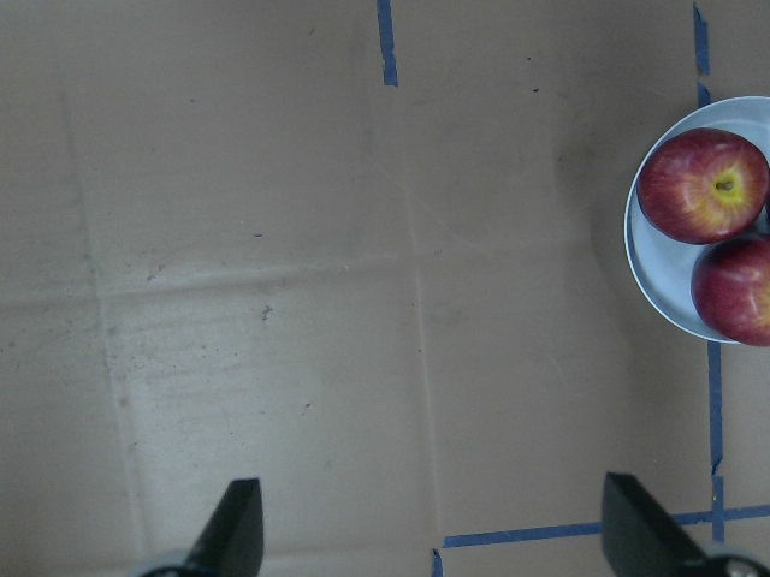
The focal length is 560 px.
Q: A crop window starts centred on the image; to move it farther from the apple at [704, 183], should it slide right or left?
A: left
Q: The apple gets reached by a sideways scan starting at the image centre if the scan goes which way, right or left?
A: right
